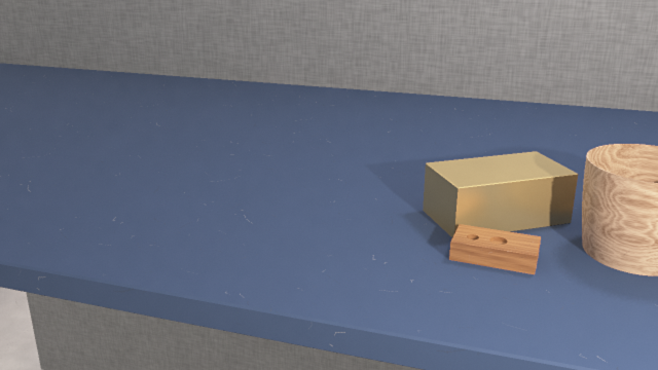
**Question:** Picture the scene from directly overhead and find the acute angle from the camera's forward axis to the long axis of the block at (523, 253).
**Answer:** approximately 69°

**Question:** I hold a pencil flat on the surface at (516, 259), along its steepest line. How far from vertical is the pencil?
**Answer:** approximately 0°

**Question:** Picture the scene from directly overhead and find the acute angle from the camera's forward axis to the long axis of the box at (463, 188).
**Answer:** approximately 73°

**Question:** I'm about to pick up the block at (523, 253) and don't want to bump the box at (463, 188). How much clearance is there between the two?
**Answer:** approximately 0.4 cm

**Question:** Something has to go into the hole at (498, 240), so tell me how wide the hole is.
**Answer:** approximately 1.7 cm

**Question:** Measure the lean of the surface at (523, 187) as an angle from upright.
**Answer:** approximately 0°

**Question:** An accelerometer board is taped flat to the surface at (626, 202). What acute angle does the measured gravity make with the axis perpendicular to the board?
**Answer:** approximately 87°

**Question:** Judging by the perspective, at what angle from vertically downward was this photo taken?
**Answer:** approximately 68°

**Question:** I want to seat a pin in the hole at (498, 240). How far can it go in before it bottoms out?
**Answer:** approximately 0.4 cm

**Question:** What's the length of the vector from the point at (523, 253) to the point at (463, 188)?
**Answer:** approximately 9.1 cm

